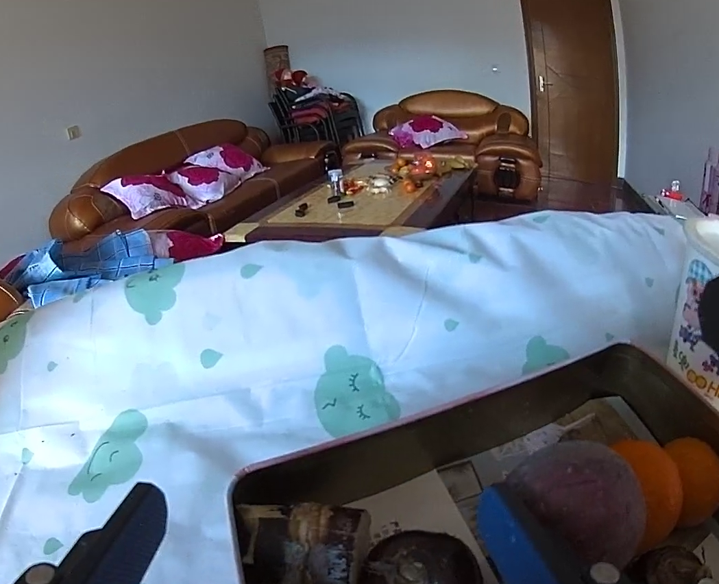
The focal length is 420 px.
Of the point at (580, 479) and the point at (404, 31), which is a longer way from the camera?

the point at (404, 31)

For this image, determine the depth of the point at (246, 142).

~3.29 m

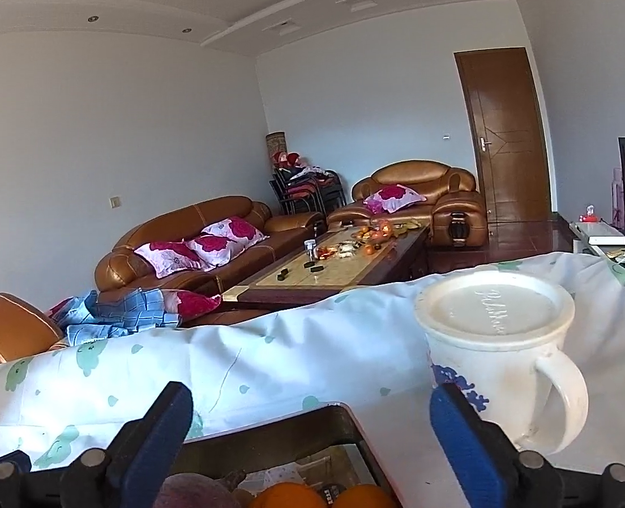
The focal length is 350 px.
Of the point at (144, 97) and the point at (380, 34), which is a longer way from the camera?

the point at (380, 34)

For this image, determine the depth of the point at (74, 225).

~2.27 m

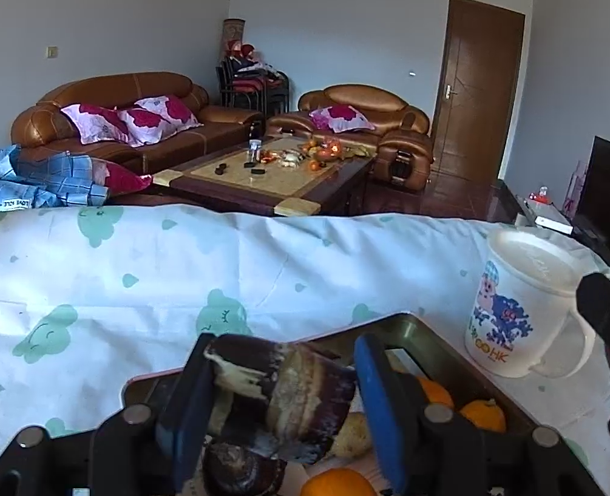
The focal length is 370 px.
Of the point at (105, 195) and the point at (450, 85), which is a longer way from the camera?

the point at (450, 85)

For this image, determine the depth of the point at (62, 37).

~2.02 m

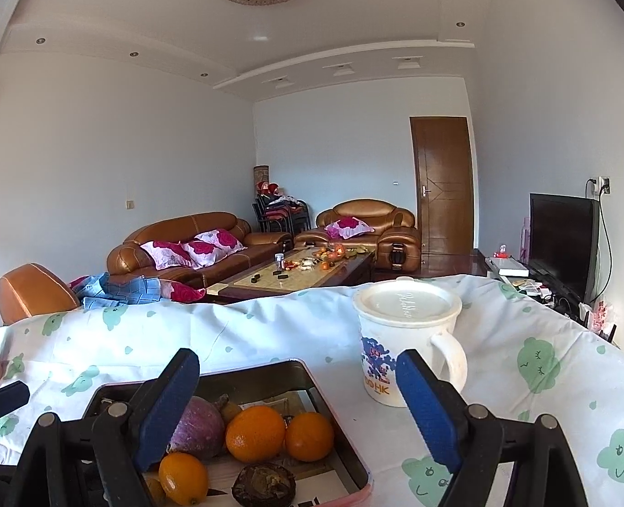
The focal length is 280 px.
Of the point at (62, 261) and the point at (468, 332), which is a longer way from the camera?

the point at (62, 261)

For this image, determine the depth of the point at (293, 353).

~0.30 m

